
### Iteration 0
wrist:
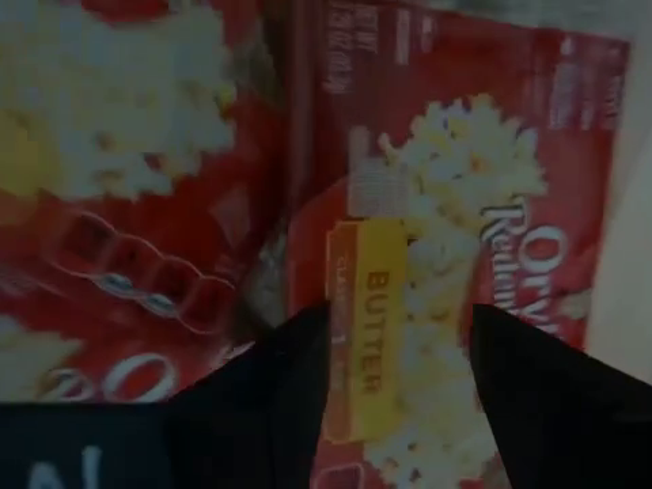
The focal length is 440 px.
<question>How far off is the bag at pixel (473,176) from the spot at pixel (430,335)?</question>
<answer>It's about 48 mm.</answer>
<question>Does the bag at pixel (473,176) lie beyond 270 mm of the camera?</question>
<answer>nope</answer>
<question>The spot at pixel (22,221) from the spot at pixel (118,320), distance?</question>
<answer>31 mm or so.</answer>
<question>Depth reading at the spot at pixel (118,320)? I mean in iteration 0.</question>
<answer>That's 118 mm.</answer>

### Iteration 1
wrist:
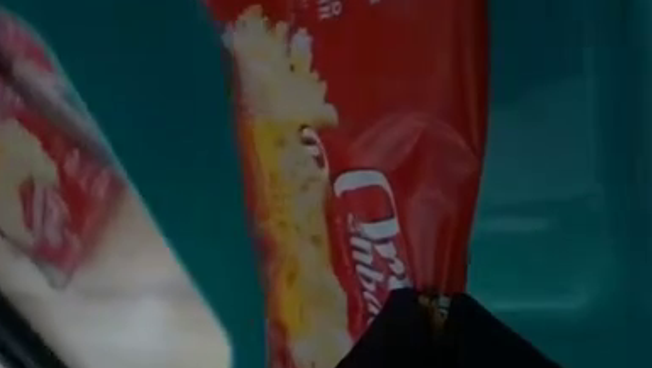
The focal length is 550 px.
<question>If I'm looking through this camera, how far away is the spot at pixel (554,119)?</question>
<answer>Its depth is about 199 mm.</answer>
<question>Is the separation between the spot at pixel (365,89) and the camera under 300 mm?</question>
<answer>yep</answer>
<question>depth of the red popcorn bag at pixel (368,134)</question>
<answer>Maybe 117 mm.</answer>
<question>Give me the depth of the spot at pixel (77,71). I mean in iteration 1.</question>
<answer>Around 213 mm.</answer>
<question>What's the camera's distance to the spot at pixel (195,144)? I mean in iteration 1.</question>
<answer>The camera is 239 mm from the spot at pixel (195,144).</answer>
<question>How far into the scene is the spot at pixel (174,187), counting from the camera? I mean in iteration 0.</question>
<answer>Roughly 112 mm.</answer>
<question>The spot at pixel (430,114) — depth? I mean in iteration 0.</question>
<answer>Depth: 116 mm.</answer>
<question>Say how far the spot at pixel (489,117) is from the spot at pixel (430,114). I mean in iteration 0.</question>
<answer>~19 mm</answer>
